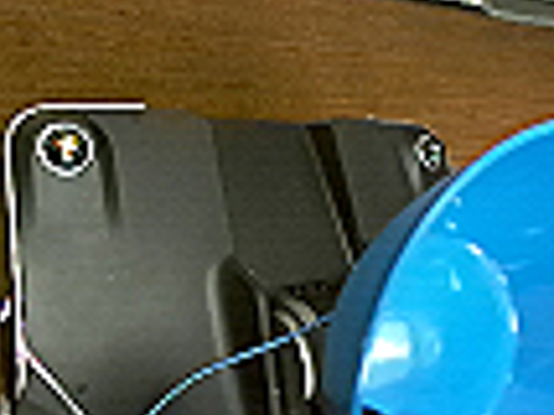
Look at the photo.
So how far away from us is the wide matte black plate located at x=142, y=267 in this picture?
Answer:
19 in
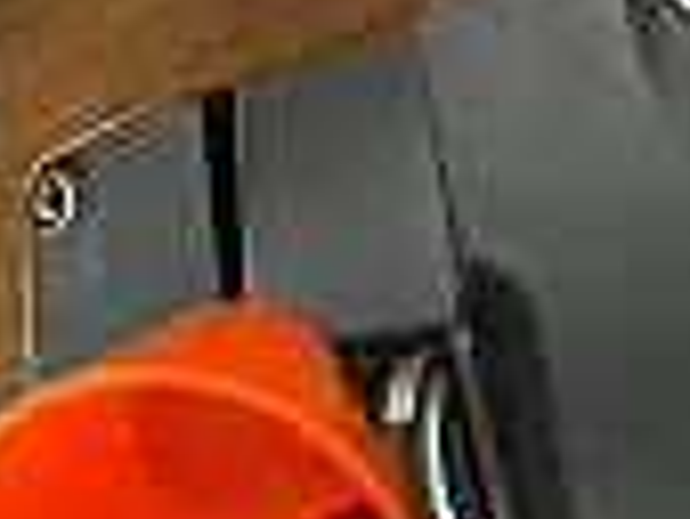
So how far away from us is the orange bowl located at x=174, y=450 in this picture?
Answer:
7 in
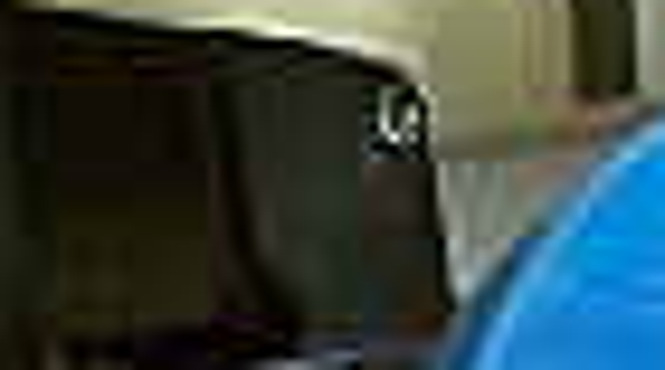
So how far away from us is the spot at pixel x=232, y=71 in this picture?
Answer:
26 in
